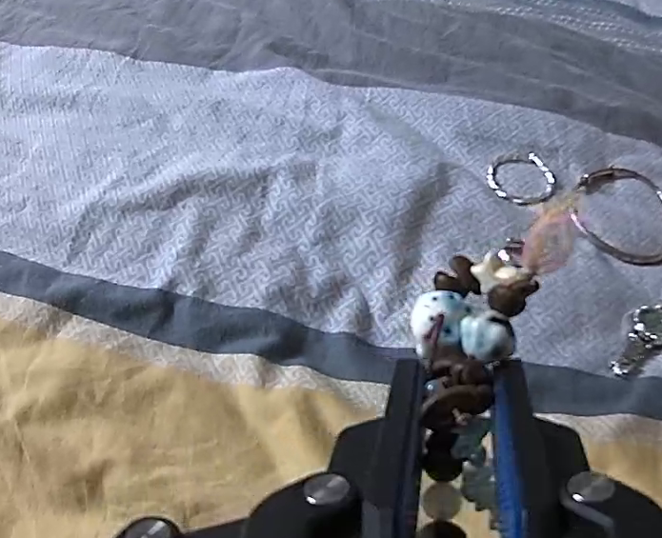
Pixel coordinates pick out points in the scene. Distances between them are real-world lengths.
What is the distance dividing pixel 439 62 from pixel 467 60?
0.067ft

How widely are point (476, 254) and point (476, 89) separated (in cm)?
14.0

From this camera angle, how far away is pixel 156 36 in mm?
405

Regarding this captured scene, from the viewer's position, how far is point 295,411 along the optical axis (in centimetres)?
23.2

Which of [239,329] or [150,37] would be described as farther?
[150,37]

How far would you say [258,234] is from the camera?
288mm

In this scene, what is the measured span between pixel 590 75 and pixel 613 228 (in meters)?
0.155

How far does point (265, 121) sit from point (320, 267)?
0.365 ft

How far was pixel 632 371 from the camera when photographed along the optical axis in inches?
9.60

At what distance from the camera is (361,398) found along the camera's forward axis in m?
0.236

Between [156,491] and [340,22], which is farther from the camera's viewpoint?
[340,22]

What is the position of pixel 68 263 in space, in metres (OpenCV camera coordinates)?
(-0.134, -0.001, 0.275)

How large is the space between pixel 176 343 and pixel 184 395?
0.025 metres

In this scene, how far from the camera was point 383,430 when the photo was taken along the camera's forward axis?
9.7 centimetres

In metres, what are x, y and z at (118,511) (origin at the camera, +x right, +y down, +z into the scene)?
(-0.086, 0.093, 0.203)

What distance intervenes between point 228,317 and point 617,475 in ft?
0.590

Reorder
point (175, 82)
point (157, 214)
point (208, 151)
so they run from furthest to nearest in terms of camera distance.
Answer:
point (175, 82)
point (208, 151)
point (157, 214)

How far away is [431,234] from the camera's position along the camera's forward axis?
28.9cm

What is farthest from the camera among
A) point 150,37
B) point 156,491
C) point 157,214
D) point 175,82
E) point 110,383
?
point 150,37

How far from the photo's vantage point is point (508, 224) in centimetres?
29.4

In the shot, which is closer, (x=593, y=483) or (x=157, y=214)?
(x=593, y=483)

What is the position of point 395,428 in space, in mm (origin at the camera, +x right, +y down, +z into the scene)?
(10, 27, 97)

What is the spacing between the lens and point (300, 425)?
22.8 centimetres
